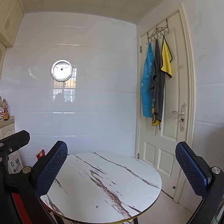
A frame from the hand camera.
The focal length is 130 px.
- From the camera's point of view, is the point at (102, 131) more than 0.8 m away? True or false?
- True.
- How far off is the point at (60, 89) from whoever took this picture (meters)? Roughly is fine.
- ~1.5 m.
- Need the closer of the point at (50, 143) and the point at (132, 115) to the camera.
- The point at (50, 143).
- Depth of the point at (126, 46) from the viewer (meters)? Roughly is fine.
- ~1.7 m.
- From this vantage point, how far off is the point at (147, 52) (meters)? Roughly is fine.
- ~1.6 m.
